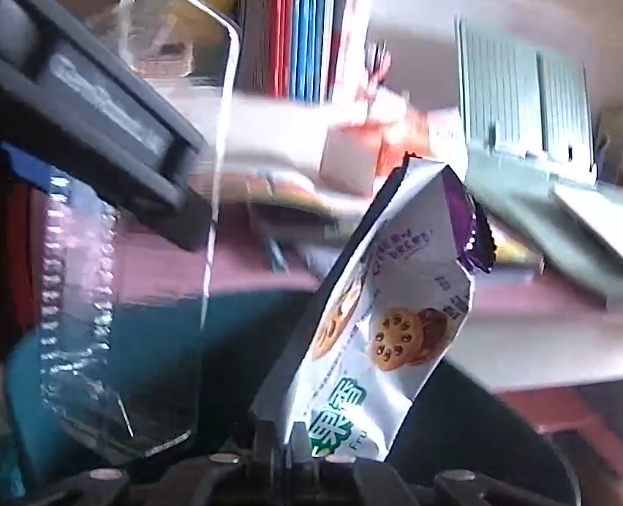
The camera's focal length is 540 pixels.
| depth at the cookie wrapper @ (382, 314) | 163 mm |
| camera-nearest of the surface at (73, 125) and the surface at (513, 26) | the surface at (73, 125) |
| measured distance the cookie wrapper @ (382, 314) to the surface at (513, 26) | 977 mm |
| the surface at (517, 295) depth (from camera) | 436 mm |
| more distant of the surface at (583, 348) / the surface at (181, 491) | the surface at (583, 348) |
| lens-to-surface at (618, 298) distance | 461 mm |
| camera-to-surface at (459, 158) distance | 566 mm |
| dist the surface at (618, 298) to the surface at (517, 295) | 123 mm |
